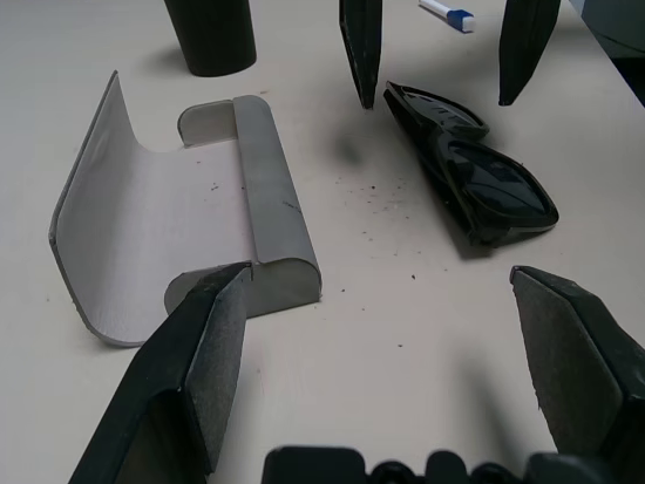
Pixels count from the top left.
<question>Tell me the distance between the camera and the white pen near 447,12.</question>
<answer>From the lens, the white pen near 447,12 is about 424 millimetres away.</answer>
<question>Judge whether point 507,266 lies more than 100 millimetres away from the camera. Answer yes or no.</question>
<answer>yes</answer>
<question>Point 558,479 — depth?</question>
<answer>In this image, the depth of point 558,479 is roughly 54 millimetres.</answer>
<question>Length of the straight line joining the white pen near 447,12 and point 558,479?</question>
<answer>A straight line from the white pen near 447,12 to point 558,479 would be 454 millimetres long.</answer>
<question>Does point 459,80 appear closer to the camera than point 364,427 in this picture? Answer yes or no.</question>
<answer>no</answer>
